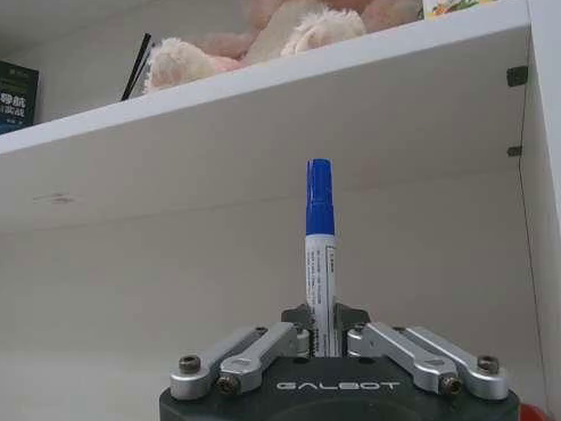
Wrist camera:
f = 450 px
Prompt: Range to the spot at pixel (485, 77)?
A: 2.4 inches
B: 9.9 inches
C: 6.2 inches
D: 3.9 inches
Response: B

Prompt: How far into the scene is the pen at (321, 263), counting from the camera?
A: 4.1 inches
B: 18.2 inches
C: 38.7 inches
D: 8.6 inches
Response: D

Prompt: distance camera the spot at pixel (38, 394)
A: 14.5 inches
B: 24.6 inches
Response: B

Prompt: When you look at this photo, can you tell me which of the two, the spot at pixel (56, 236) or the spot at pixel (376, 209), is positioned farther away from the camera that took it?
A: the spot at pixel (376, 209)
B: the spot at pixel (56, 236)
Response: B

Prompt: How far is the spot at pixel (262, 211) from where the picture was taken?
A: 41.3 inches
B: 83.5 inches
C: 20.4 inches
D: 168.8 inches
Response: C

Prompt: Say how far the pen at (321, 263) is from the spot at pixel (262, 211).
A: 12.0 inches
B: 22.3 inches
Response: A

